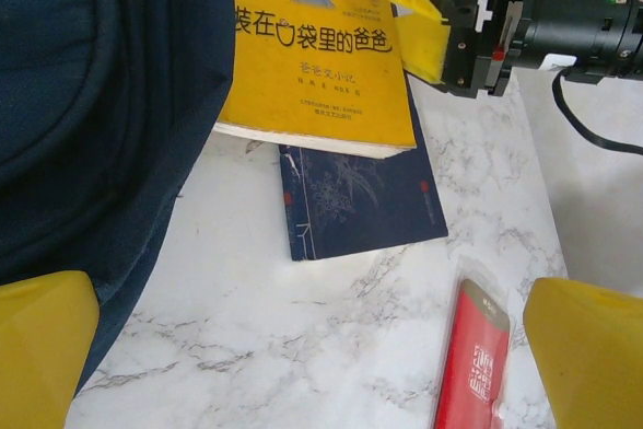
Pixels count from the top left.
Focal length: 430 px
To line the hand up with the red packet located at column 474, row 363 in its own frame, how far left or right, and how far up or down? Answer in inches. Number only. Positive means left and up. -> (-4.9, -8.5)
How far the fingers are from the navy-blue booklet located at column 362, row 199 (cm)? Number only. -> 17.6
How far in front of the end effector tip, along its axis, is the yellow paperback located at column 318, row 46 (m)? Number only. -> 0.180
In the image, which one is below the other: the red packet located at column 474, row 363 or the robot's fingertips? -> the red packet located at column 474, row 363
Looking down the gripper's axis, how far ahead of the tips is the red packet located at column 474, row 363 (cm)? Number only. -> 13.8
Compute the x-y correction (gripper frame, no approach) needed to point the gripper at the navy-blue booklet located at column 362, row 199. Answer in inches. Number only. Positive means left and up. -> (-1.2, -3.1)
